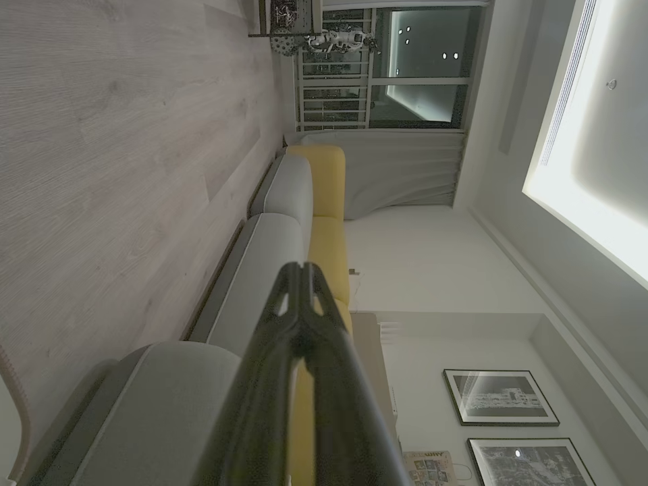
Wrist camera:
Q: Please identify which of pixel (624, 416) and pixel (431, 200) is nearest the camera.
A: Should be pixel (624, 416).
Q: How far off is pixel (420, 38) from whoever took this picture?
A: Its depth is about 3.60 meters.
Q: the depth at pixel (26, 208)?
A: About 0.51 meters from the camera.
